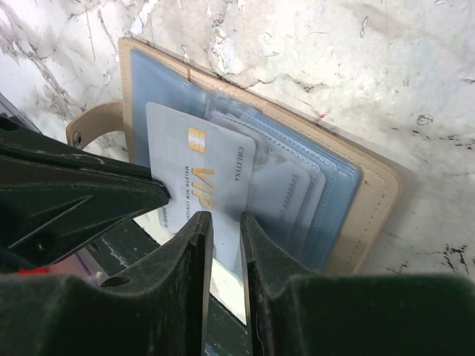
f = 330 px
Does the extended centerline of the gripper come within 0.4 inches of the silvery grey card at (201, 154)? No
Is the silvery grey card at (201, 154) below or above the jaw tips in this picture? In the picture, the silvery grey card at (201, 154) is above the jaw tips.
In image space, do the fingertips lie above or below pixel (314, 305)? In the 2D image, the fingertips are above pixel (314, 305).
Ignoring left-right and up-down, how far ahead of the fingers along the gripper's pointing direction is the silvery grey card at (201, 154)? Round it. Counting only the direction the gripper points, the silvery grey card at (201, 154) is ahead of the jaw tips by 1 inch.
